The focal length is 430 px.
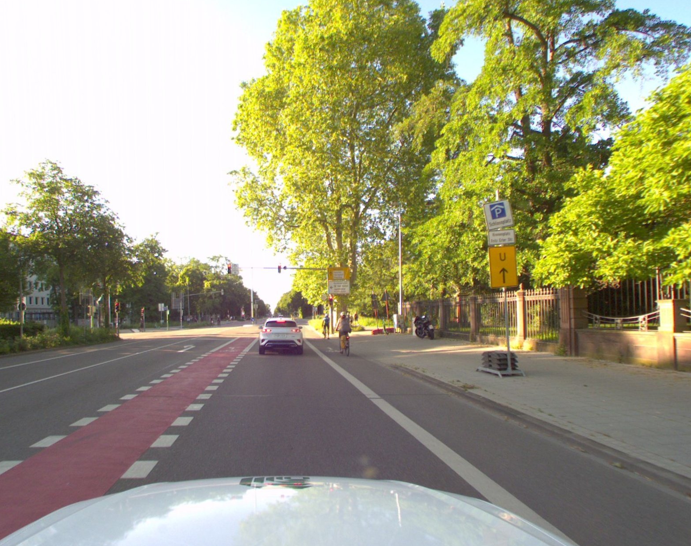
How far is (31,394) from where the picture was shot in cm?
769

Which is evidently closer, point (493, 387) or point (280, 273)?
point (493, 387)

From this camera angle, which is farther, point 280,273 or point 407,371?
point 280,273

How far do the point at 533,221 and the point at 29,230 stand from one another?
28.9m

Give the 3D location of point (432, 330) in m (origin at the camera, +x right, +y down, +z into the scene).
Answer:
(4.04, 2.86, 21.94)

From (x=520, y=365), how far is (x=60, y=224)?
2577 cm

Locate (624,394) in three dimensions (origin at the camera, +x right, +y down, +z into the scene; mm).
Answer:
(4417, 1990, 7762)

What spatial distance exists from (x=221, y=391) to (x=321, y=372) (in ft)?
12.4

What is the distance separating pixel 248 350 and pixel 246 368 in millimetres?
6777

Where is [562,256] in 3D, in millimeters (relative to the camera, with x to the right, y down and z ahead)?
(4911, -315, 11200)

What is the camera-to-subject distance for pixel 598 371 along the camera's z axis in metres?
10.3

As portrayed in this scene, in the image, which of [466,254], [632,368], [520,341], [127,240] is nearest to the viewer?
[632,368]

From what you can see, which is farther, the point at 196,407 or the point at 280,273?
the point at 280,273

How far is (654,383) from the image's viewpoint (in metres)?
8.61

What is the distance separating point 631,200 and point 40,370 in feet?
53.6

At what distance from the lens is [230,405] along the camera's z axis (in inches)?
274

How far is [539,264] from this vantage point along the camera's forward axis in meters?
12.3

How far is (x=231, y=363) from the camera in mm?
13520

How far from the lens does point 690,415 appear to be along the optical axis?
6348 mm

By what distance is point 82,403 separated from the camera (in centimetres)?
700

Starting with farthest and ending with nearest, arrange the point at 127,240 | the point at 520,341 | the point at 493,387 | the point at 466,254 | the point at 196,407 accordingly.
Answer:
1. the point at 127,240
2. the point at 466,254
3. the point at 520,341
4. the point at 493,387
5. the point at 196,407

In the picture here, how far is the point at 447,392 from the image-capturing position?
346 inches

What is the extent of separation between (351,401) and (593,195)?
7193 millimetres
